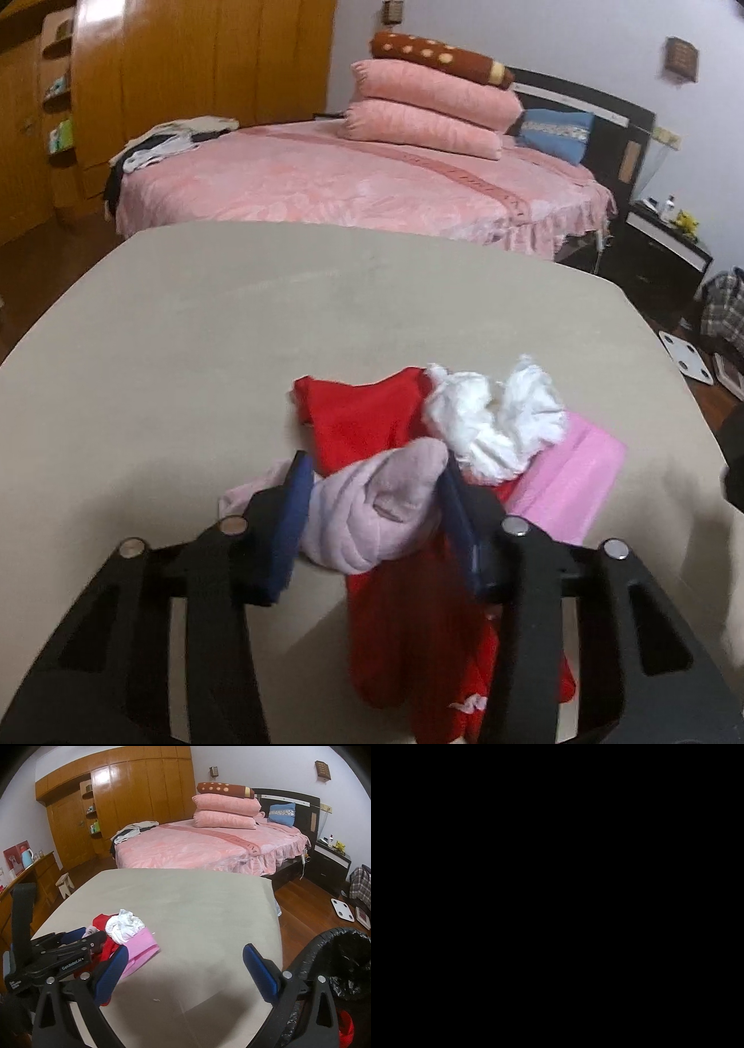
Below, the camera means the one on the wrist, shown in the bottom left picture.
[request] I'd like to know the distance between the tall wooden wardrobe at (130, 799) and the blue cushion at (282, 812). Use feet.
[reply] About 9.0 feet, straight-line.
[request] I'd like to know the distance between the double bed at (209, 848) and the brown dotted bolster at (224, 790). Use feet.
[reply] About 2.6 feet, straight-line.
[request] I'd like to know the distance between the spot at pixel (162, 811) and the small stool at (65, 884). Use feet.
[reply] About 8.1 feet, straight-line.
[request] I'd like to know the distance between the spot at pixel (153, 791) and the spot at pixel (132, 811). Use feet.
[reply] About 2.1 feet, straight-line.
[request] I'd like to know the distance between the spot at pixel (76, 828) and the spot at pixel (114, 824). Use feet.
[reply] About 3.6 feet, straight-line.
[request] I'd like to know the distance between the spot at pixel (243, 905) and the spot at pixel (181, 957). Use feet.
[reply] About 0.5 feet, straight-line.
